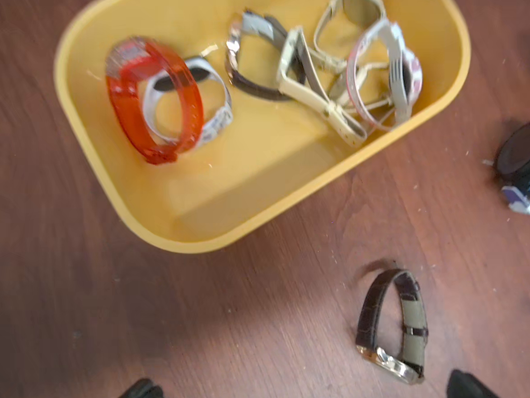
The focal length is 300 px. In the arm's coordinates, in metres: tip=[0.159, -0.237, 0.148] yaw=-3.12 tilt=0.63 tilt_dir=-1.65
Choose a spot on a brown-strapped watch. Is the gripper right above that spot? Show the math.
Brown-strapped watch: at (418, 330)
Going straight down, the gripper lands at: (296, 310)
Error right in the image ≈ 0.090 m
Error up in the image ≈ -0.013 m
Image right, in the arm's axes = (cos(yaw), sin(yaw)) = (cos(-3.12), sin(-3.12)) = (-1.000, -0.022)
Image up, in the arm's axes = (-sin(yaw), cos(yaw)) = (0.022, -1.000)
Move = error right · image right + error up · image up = 0.090 · (-1.000, -0.022) + (-0.013) · (0.022, -1.000) = (-0.090, 0.011) m
New position = tip + move = (0.159, -0.237) + (-0.090, 0.011) = (0.069, -0.226) m
Length of the move = √((-0.090)² + 0.011²) = 0.091 m
Lined up (within 0.02 m)? 0.091 ≥ 0.02, so no
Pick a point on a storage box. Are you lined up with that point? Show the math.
Storage box: at (192, 203)
Going straight down, the gripper lands at: (296, 310)
Error right in the image ≈ -0.081 m
Error up in the image ≈ 0.077 m
Image right, in the arm's axes = (cos(yaw), sin(yaw)) = (cos(-3.12), sin(-3.12)) = (-1.000, -0.022)
Image up, in the arm's axes = (-sin(yaw), cos(yaw)) = (0.022, -1.000)
Move = error right · image right + error up · image up = -0.081 · (-1.000, -0.022) + 0.077 · (0.022, -1.000) = (0.083, -0.075) m
New position = tip + move = (0.159, -0.237) + (0.083, -0.075) = (0.242, -0.312) m
Length of the move = √(0.083² + (-0.075)²) = 0.112 m
Lined up (within 0.02 m)? 0.112 ≥ 0.02, so no
